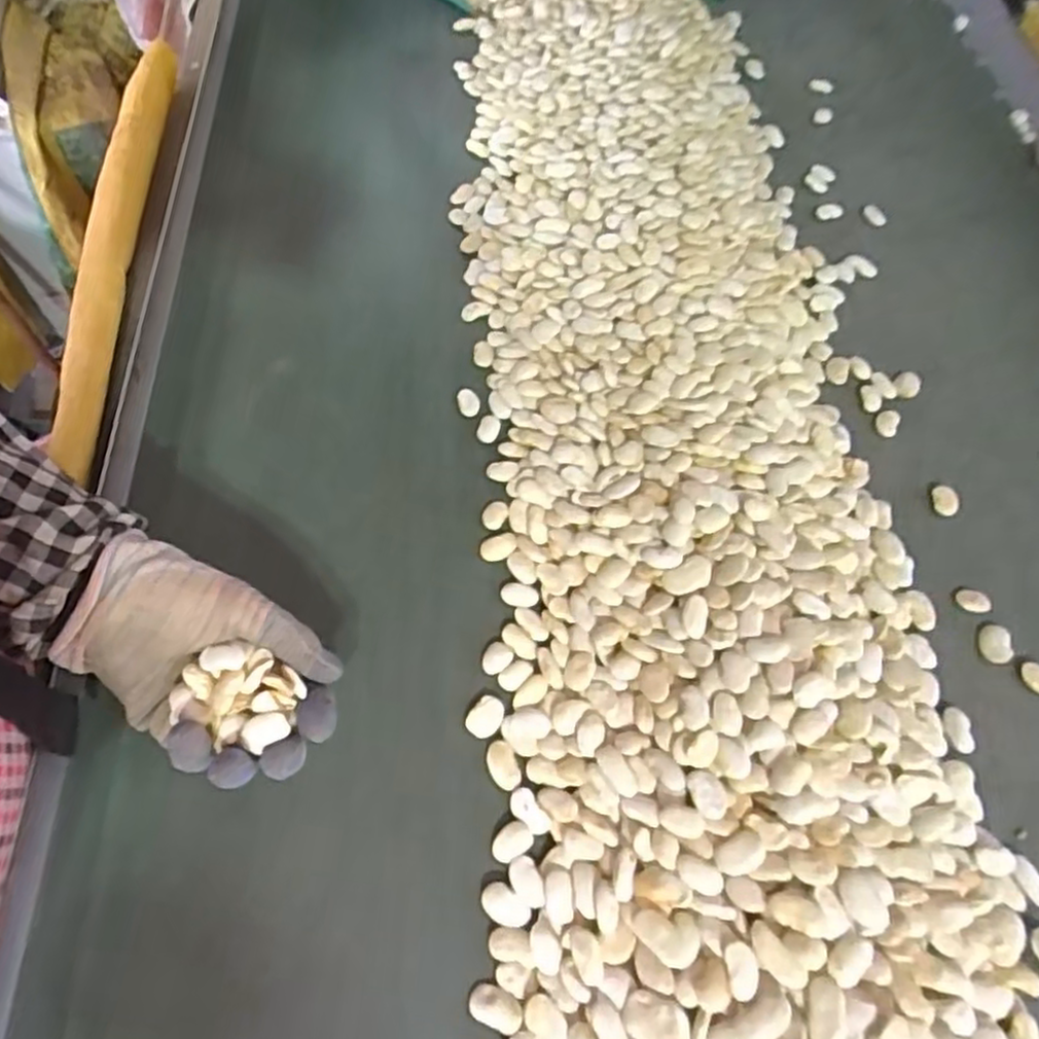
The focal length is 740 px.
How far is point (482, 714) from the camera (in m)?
0.426
